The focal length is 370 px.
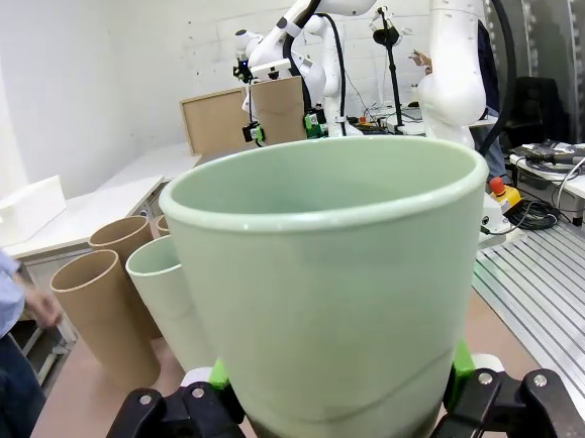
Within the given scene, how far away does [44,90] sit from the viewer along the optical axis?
1778 mm

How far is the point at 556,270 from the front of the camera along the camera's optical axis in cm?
63.3

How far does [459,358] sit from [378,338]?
0.173 feet

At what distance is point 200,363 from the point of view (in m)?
0.368

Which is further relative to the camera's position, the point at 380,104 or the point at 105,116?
the point at 380,104

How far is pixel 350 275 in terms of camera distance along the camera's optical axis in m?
0.060

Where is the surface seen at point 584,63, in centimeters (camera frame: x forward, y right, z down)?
(222.0, 251.1, -136.7)

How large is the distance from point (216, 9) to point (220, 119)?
1.604 m

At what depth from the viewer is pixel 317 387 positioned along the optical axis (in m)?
0.073

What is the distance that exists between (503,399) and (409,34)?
12.135ft

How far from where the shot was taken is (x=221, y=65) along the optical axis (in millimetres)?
3287

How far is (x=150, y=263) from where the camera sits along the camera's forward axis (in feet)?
1.239

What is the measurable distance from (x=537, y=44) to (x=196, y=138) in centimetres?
321.5

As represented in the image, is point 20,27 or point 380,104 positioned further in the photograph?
point 380,104

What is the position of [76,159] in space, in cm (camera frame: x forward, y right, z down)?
(210.2, -142.7, -38.8)

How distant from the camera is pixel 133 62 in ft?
9.791

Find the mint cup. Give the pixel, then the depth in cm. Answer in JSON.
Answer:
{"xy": [334, 285], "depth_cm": 6.1}
